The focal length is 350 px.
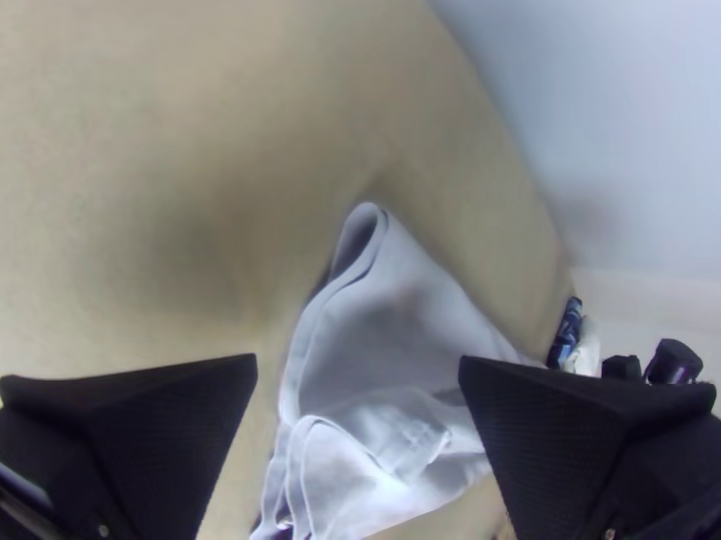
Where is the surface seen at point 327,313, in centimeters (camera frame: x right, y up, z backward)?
(-1.4, -1.9, -14.8)

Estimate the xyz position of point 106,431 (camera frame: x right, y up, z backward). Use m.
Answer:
(-0.040, -0.025, -0.039)

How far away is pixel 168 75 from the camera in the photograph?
94 mm

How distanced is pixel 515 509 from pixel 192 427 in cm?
8.2

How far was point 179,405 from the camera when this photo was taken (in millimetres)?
61

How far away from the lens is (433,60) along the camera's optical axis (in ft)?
0.697

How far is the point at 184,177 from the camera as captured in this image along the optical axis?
0.345ft

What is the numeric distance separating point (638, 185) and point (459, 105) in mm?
600

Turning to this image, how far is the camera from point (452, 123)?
0.234 metres

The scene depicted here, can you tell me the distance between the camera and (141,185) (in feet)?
0.309

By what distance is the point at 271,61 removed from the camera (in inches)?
4.87

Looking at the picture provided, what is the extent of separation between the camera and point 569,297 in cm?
69.6

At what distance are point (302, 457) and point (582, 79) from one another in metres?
0.570

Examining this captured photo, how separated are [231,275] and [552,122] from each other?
1.981 feet

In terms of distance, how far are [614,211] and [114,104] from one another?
929 millimetres

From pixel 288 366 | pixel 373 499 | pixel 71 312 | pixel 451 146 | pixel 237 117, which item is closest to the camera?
pixel 71 312

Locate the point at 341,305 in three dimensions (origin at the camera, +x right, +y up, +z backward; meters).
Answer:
(-0.008, -0.016, -0.153)

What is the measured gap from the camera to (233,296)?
0.124m

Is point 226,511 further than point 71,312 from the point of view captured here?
Yes

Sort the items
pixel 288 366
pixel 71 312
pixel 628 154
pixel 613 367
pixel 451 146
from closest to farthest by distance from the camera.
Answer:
pixel 71 312 → pixel 288 366 → pixel 451 146 → pixel 613 367 → pixel 628 154

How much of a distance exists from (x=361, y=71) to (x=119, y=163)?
129 millimetres

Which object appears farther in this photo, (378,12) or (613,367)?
(613,367)

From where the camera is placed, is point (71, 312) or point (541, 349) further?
point (541, 349)
